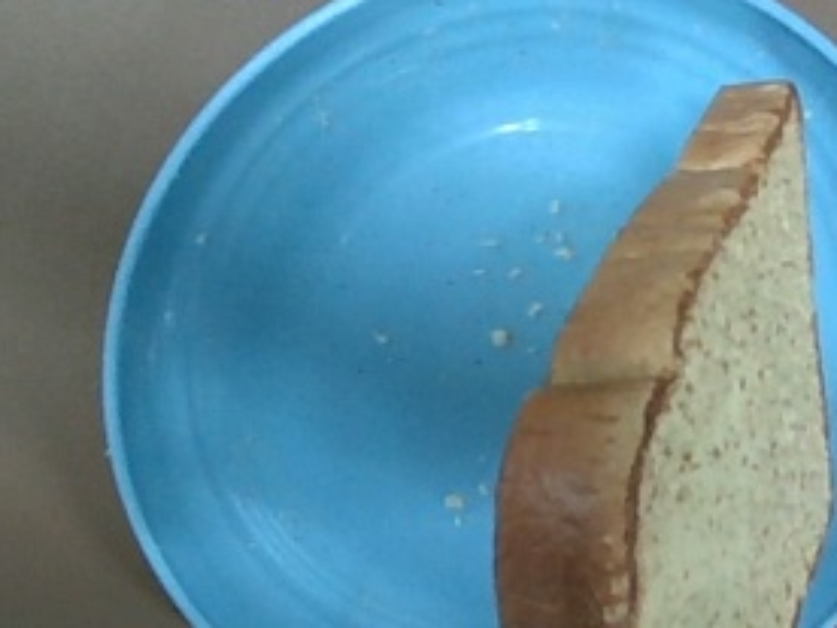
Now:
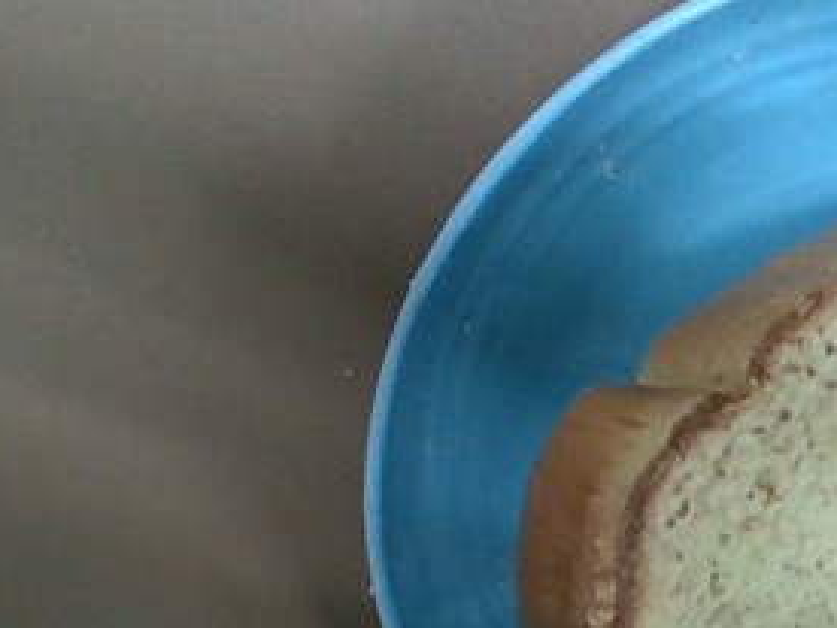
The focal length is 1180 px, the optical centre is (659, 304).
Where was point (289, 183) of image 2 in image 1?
[102, 170]
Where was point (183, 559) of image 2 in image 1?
[23, 490]
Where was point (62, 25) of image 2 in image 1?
out of view
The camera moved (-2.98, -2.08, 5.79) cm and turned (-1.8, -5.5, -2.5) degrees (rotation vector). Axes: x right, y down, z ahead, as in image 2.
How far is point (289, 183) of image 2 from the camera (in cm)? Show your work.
Match in image 1: (102, 170)
Lens distortion: small
With the camera's turn undone = (102, 170) rotated by (1.8, 5.5, 2.5) degrees = (240, 117)
Disparity in y = 117 − 183 = -66 px
Pixels from centre = 117 − 304 = -187 px
Depth = (focal length × move down − pixels from centre × move ahead) / disparity = (1180 × (-2.08) − (-187) × 5.79) / (-66) = (-2454.4 − (-1082.73)) / (-66) = -1371.67 / (-66) = 20.8 cm
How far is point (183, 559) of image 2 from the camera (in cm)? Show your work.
Match in image 1: (23, 490)
Lens distortion: small
With the camera's turn undone = (23, 490) rotated by (1.8, 5.5, 2.5) degrees = (158, 421)
Disparity in y = 421 − 559 = -138 px
Pixels from centre = 421 − 304 = 117 px
Depth = (focal length × move down − pixels from centre × move ahead) / disparity = (1180 × (-2.08) − 117 × 5.79) / (-138) = (-2454.4 − 677.43) / (-138) = -3131.83 / (-138) = 22.7 cm
